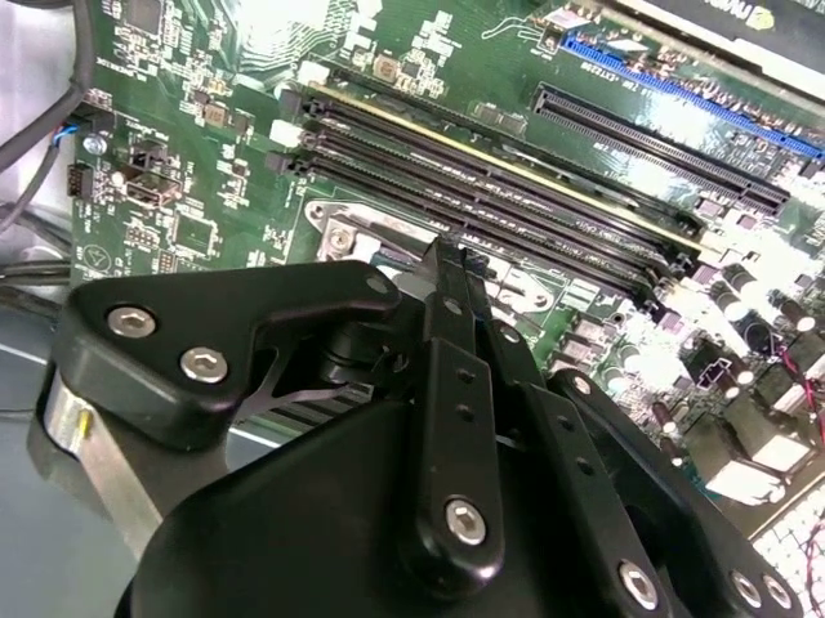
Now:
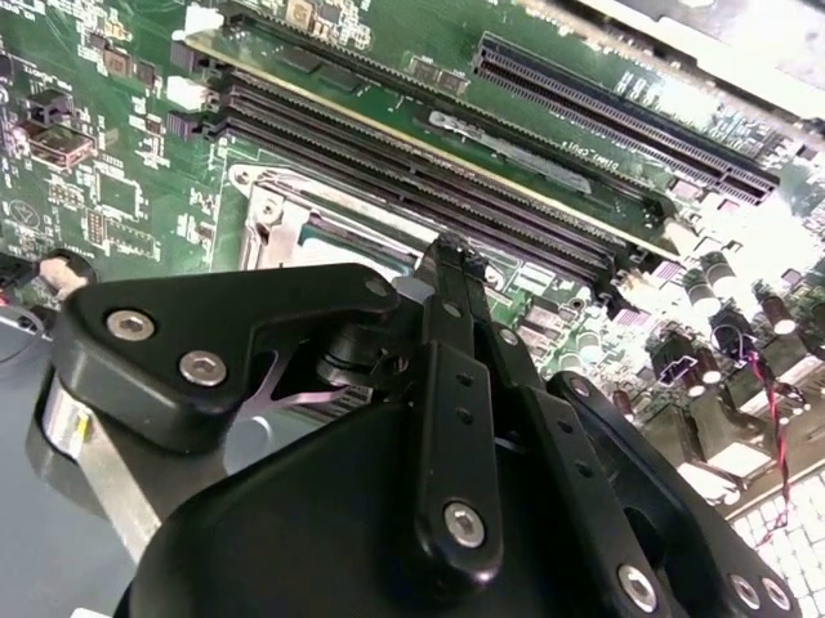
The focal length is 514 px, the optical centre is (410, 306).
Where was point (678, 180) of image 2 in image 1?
[703, 200]
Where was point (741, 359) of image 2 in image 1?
[773, 355]
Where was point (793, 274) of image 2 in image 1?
[805, 279]
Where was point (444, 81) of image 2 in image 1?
[504, 123]
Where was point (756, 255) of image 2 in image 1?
[772, 262]
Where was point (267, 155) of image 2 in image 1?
[342, 191]
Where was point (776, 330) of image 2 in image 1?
[799, 327]
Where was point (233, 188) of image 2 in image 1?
[307, 223]
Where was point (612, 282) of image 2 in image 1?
[655, 290]
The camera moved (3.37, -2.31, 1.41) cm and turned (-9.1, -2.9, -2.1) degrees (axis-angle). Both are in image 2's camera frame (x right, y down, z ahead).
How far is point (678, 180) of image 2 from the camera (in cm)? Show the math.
Same point in image 1: (703, 200)
Lens distortion: small
Without the rotation = (703, 200) rotated by (9.1, 2.9, 2.1) degrees = (759, 119)
Disparity in x = 759 - 678 = 81 px
Pixels from centre = 759 - 410 = 349 px
Depth = (focal length * move right - pixels from centre * move ahead) / disparity = (514 * 3.37 - 349 * 1.41) / 81 = (1732.18 - 492.09) / 81 = 1240.09 / 81 = 15.3 cm
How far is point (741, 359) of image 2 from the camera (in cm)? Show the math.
Same point in image 1: (773, 355)
Lens distortion: small
Without the rotation = (773, 355) rotated by (9.1, 2.9, 2.1) degrees = (811, 288)
Disparity in y = 288 - 359 = -71 px
Pixels from centre = 288 - 306 = -18 px
Depth = (focal length * move down - pixels from centre * move ahead) / disparity = (514 * (-2.31) - (-18) * 1.41) / (-71) = (-1187.34 - (-25.38)) / (-71) = -1161.96 / (-71) = 16.4 cm
